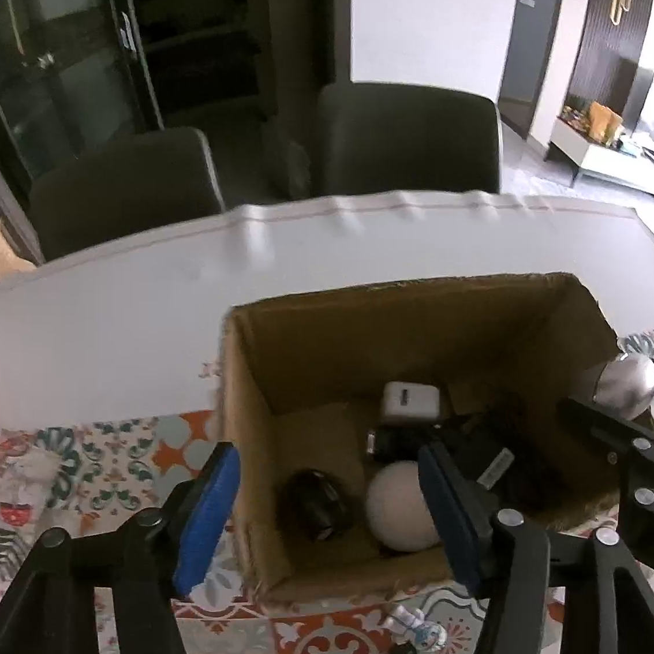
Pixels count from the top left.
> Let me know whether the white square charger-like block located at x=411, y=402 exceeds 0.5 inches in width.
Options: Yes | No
Yes
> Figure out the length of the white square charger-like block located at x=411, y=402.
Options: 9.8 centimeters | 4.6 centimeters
4.6 centimeters
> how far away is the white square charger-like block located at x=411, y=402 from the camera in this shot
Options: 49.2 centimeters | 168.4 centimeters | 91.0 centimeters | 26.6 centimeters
26.6 centimeters
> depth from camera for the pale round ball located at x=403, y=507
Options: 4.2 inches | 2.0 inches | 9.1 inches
9.1 inches
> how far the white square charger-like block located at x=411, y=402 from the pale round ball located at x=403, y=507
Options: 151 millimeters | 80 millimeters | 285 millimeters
80 millimeters
